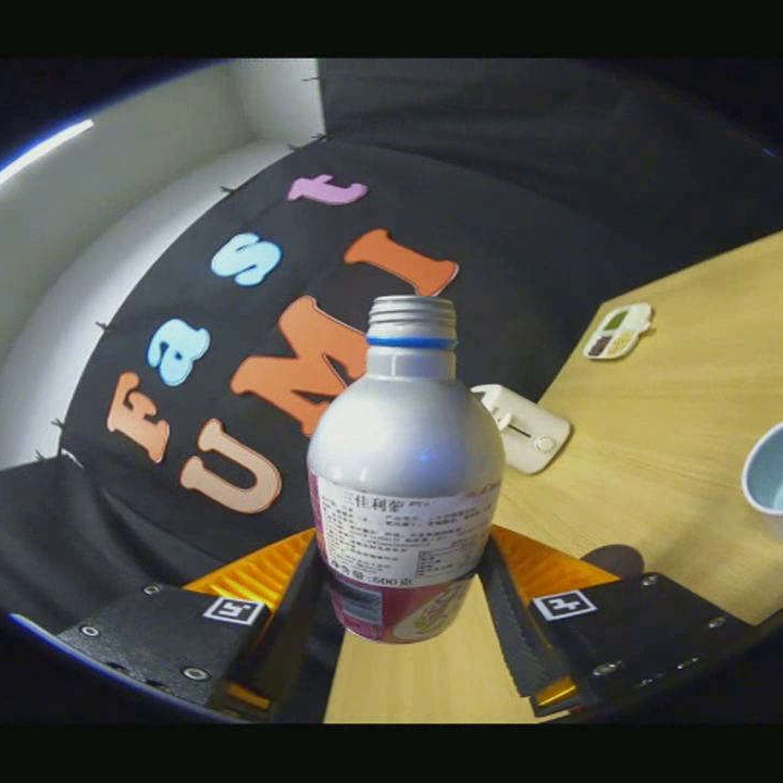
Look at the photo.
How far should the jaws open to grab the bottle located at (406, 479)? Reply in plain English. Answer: Approximately 6.0 cm.
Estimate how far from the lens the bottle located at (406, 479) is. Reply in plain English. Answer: Approximately 9.2 cm.
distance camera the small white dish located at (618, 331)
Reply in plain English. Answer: Its depth is about 50.5 cm.
